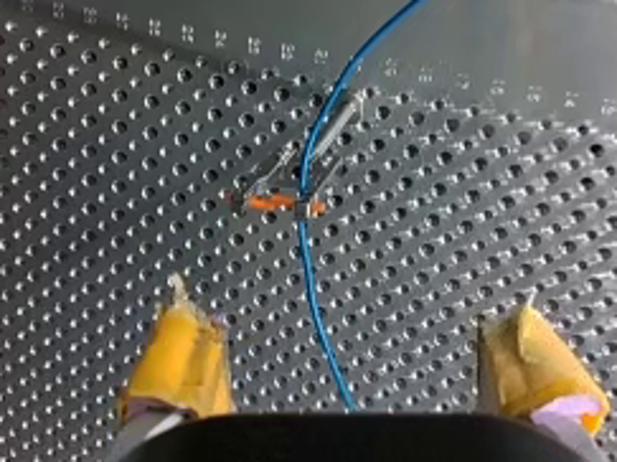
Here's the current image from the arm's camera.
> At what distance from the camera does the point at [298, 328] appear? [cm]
I'd say 50.7 cm.
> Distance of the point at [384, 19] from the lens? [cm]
I'd estimate 41.6 cm.
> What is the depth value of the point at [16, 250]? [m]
0.533 m from the camera.
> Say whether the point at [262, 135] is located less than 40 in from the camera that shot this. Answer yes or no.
yes
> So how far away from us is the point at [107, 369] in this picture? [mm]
The point at [107, 369] sits about 557 mm away.
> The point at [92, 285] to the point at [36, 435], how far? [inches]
About 5.9 in.
